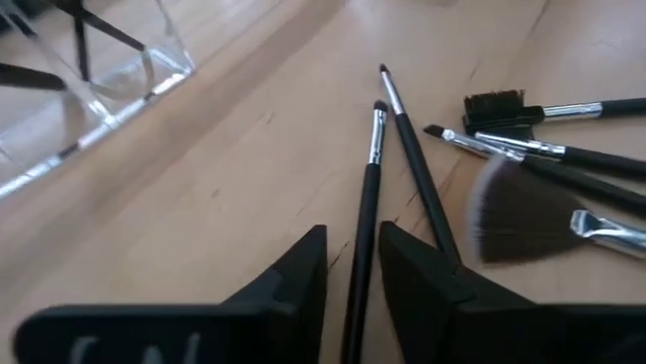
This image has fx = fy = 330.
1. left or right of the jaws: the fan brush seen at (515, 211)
Right for the fan brush seen at (515, 211).
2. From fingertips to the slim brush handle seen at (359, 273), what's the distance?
Approximately 0.013 metres.
